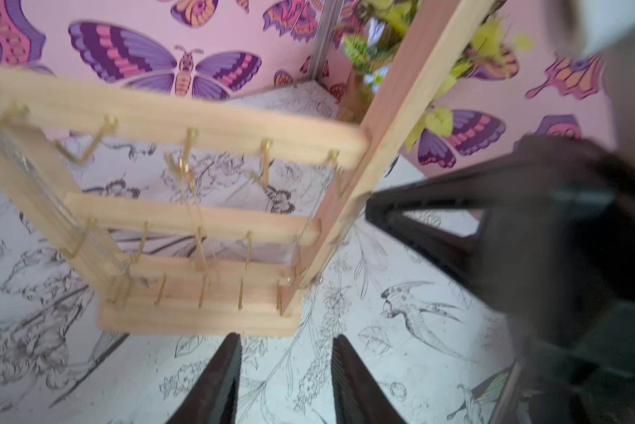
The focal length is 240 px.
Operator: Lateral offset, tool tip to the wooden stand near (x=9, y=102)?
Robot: 0.13 m to the left
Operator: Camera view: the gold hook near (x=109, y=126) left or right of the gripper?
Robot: left
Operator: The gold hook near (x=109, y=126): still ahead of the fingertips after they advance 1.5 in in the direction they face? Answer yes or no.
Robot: yes
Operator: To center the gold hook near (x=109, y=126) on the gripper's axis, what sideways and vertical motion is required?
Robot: 0.09 m to the left; 0.07 m up
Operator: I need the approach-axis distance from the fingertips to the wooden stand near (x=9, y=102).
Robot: 0.06 m
